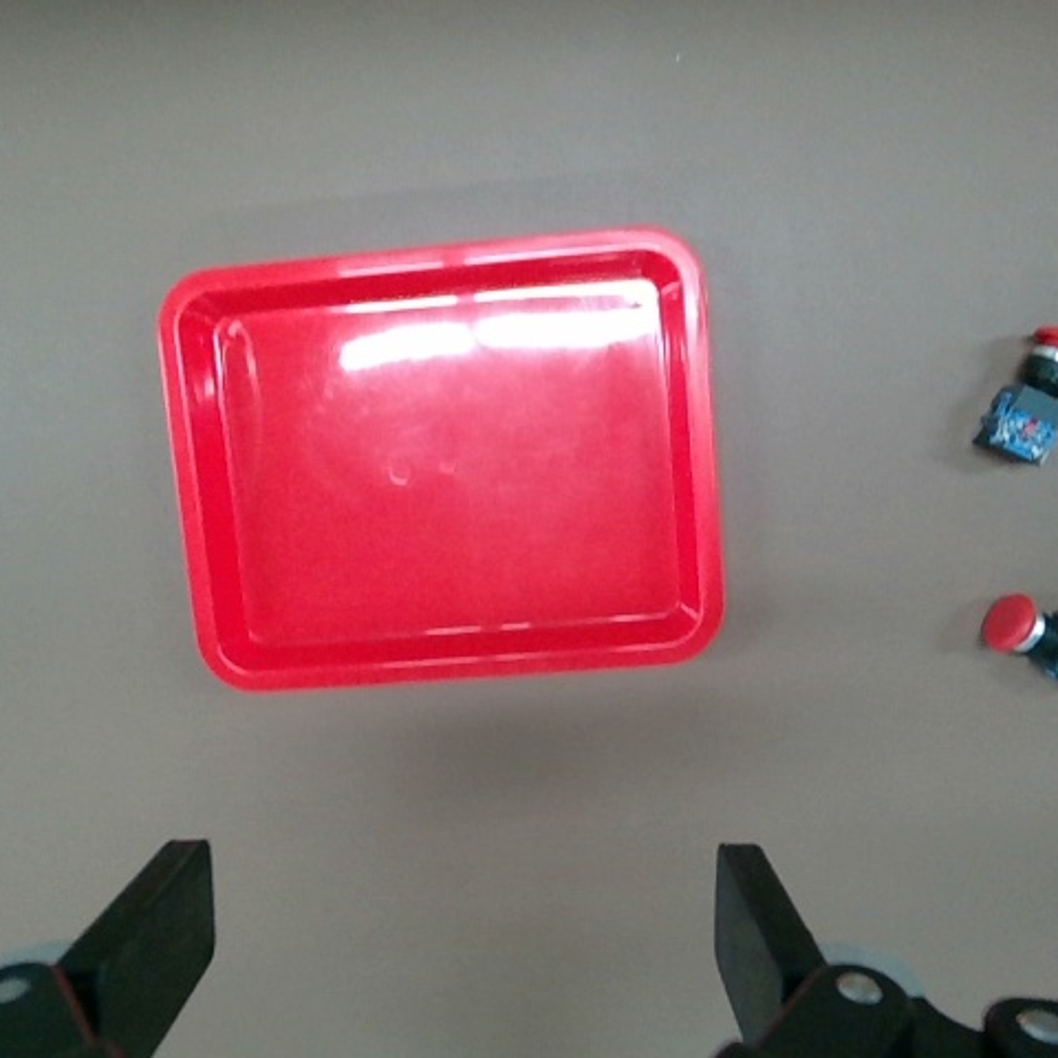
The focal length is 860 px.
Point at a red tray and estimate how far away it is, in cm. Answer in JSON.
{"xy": [441, 450], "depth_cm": 54.9}
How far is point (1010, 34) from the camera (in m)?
0.505
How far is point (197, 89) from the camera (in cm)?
52.8
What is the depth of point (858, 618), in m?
0.552
